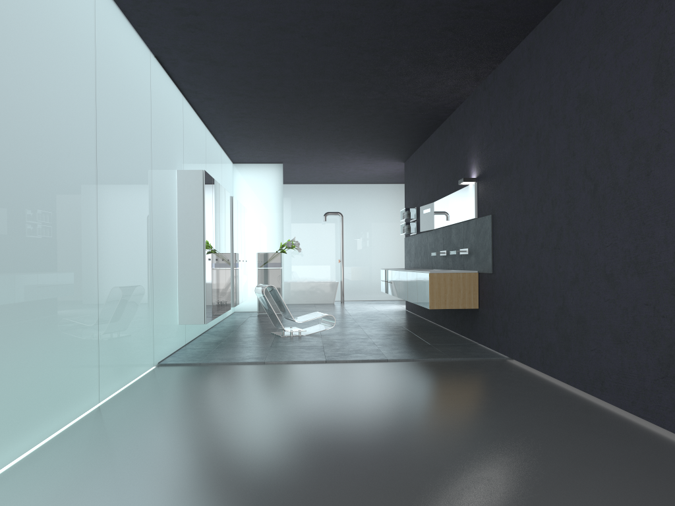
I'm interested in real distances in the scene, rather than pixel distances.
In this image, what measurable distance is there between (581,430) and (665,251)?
1.42 metres

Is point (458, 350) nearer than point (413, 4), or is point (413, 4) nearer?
point (413, 4)

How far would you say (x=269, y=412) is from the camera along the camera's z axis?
486 cm

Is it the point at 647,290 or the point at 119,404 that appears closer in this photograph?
the point at 647,290

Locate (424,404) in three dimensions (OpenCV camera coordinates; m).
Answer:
(0.75, 1.20, 5.08)

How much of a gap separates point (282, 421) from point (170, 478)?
1316mm

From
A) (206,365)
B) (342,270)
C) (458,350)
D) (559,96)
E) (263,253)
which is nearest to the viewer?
(559,96)

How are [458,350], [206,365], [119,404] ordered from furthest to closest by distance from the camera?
[458,350], [206,365], [119,404]

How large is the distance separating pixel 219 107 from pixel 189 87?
109cm

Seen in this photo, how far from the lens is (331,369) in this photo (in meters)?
6.80

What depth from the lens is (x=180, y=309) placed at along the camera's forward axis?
8.35 m

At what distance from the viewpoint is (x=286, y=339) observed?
30.7 ft

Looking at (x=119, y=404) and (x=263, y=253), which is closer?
(x=119, y=404)

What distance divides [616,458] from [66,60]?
4827mm

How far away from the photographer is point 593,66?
16.9 ft

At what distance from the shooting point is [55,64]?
433cm

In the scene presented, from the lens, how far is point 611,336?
4.88 m

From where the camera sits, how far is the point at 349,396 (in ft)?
17.8

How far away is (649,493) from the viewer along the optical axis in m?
3.09

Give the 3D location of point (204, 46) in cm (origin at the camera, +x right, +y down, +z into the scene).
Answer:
(-157, -259, 689)

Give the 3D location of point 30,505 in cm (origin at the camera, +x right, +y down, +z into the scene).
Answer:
(-158, 123, 301)

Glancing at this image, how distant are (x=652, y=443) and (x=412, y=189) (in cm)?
1038

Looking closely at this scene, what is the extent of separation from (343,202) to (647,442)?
50.3 feet
